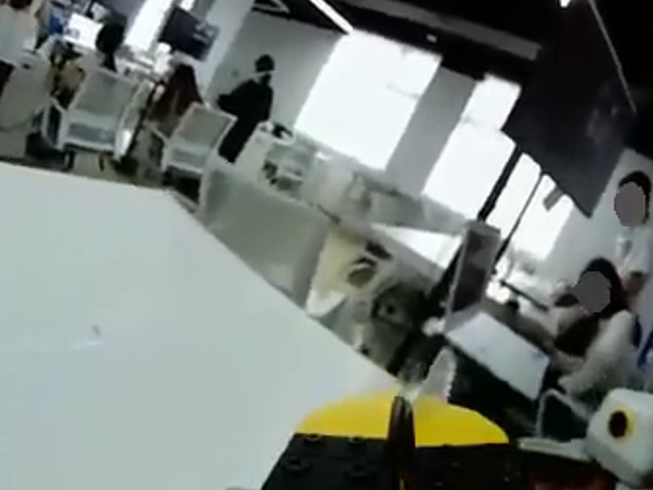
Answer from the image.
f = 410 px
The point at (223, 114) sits 2788 mm from the camera.
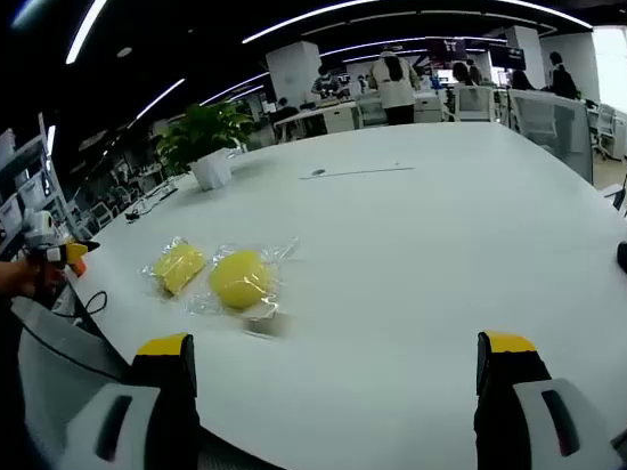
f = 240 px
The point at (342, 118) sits 2971 mm from the camera.
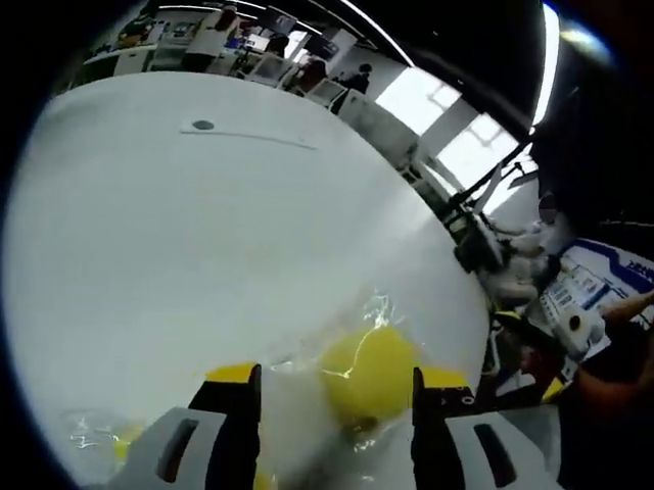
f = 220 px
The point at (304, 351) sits 162 mm from the camera.
